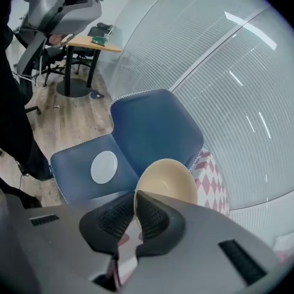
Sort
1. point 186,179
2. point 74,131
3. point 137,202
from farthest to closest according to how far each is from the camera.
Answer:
point 74,131 → point 186,179 → point 137,202

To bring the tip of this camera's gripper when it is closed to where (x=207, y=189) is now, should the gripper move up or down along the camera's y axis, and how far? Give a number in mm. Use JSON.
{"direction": "down", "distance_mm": 118}

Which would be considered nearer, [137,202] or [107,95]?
[137,202]

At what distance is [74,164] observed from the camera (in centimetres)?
33.6

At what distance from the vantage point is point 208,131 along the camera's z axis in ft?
1.878

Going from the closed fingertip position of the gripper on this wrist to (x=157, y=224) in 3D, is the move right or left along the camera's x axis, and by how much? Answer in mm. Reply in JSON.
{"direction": "right", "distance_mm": 33}

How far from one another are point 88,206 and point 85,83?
182.4cm

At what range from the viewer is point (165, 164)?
0.142 m

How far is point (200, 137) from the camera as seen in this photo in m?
0.322

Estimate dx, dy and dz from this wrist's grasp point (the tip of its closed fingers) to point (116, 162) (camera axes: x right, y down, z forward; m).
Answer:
(-0.151, 0.032, 0.361)

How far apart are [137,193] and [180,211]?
0.060 meters

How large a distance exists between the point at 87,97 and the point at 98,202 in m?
1.503

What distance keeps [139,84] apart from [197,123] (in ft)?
2.467

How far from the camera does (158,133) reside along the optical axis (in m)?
0.365

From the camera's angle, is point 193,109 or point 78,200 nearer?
point 78,200

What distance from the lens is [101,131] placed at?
0.989 meters

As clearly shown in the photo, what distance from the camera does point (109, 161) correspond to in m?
0.442

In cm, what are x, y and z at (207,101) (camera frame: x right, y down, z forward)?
(43.3, -31.8, 52.2)

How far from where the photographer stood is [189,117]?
0.320m

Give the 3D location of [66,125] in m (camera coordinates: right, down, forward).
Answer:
(-0.889, -0.250, 0.727)

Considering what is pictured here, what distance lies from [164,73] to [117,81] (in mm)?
883

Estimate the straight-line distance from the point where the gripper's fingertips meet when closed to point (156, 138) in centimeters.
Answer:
29.1

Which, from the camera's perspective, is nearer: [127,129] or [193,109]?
[127,129]

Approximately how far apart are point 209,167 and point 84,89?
178.8 cm

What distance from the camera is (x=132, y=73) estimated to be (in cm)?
88.8

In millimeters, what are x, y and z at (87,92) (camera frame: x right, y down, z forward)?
(-912, -864, 1043)

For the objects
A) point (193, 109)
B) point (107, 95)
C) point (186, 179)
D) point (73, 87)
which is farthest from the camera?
point (107, 95)
